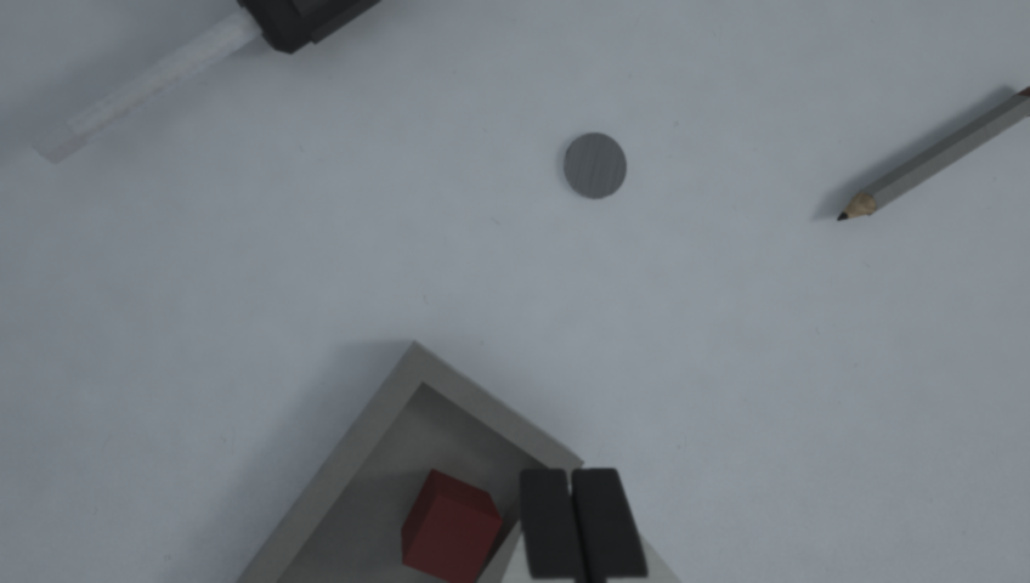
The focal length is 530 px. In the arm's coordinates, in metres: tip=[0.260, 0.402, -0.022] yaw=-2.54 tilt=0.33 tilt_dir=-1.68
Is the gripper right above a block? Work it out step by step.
Block: at (450, 528)
Where the gripper would land: (500, 407)
Offset right in the image ~ -0.017 m
Offset up in the image ~ -0.031 m
Image right, in the arm's axes = (cos(yaw), sin(yaw)) = (cos(-2.54), sin(-2.54)) = (-0.824, -0.566)
Image up, in the arm's axes = (-sin(yaw), cos(yaw)) = (0.566, -0.824)
Move = offset right * image right + offset up * image up = -0.017 * (-0.824, -0.566) + (-0.031) * (0.566, -0.824) = (-0.004, 0.035) m
Goal = tip + move = (0.260, 0.402) + (-0.004, 0.035) = (0.256, 0.437) m
Length of the move = sqrt((-0.004)**2 + 0.035**2) = 0.035 m
Lined up (within 0.02 m)? 0.035 >= 0.02, so no
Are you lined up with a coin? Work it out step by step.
Coin: at (595, 165)
Where the gripper would land: (500, 407)
Offset right in the image ~ 0.037 m
Offset up in the image ~ 0.079 m
Image right, in the arm's axes = (cos(yaw), sin(yaw)) = (cos(-2.54), sin(-2.54)) = (-0.824, -0.566)
Image up, in the arm's axes = (-sin(yaw), cos(yaw)) = (0.566, -0.824)
Move = offset right * image right + offset up * image up = 0.037 * (-0.824, -0.566) + 0.079 * (0.566, -0.824) = (0.014, -0.086) m
Goal = tip + move = (0.260, 0.402) + (0.014, -0.086) = (0.274, 0.316) m
Length of the move = sqrt(0.014**2 + (-0.086)**2) = 0.087 m
Lined up (within 0.02 m)? 0.087 >= 0.02, so no
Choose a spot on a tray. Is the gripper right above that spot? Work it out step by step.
Tray: at (401, 475)
Where the gripper would land: (500, 407)
Offset right in the image ~ -0.030 m
Offset up in the image ~ -0.022 m
Image right, in the arm's axes = (cos(yaw), sin(yaw)) = (cos(-2.54), sin(-2.54)) = (-0.824, -0.566)
Image up, in the arm's axes = (-sin(yaw), cos(yaw)) = (0.566, -0.824)
Move = offset right * image right + offset up * image up = -0.030 * (-0.824, -0.566) + (-0.022) * (0.566, -0.824) = (0.012, 0.035) m
Goal = tip + move = (0.260, 0.402) + (0.012, 0.035) = (0.272, 0.437) m
Length of the move = sqrt(0.012**2 + 0.035**2) = 0.037 m
Lined up (within 0.02 m)? 0.037 >= 0.02, so no
